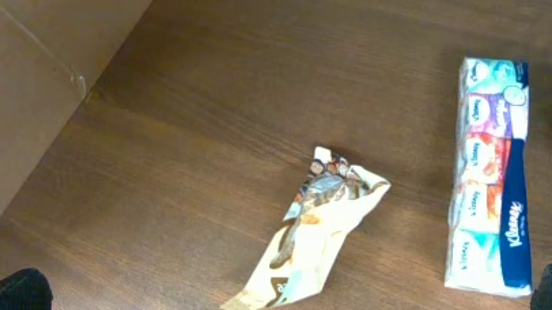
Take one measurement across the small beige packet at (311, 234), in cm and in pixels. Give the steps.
Real size ≈ 17.5 cm
Endpoints: (269, 306), (353, 166)
Size in pixels = sqrt((353 - 269)^2 + (306 - 166)^2) = 163 px
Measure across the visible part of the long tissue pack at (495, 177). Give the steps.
Real size ≈ 6.7 cm
Endpoints: (456, 175), (524, 179)
Size in pixels = sqrt((524 - 456)^2 + (179 - 175)^2) = 68 px
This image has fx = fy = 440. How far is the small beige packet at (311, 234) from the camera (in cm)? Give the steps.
Distance from the camera = focal length * real size / size in pixels = 440 * 17.5 / 163 = 47.2 cm
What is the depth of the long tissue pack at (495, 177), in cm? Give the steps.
Distance from the camera = focal length * real size / size in pixels = 440 * 6.7 / 68 = 43.4 cm
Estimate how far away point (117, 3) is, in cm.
67.8
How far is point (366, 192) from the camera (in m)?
0.468
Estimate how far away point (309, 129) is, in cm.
58.6
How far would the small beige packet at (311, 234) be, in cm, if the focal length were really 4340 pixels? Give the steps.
Distance from the camera = focal length * real size / size in pixels = 4340 * 17.5 / 163 = 466.0 cm
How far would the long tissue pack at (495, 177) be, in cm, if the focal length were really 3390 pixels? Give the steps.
Distance from the camera = focal length * real size / size in pixels = 3390 * 6.7 / 68 = 334.0 cm
